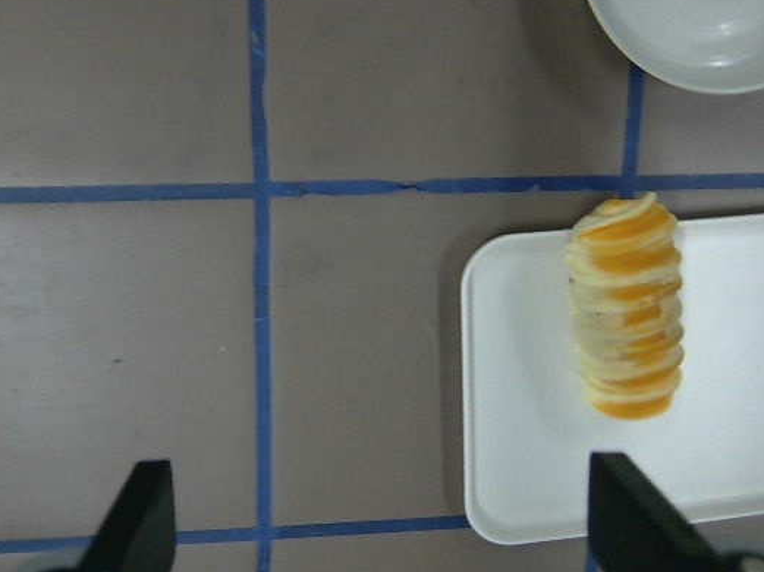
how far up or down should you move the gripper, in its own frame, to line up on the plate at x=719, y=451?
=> down 13.9 centimeters
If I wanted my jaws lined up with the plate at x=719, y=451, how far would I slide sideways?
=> right 26.8 centimeters
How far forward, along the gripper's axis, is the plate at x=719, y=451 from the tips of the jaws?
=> about 31.2 centimeters
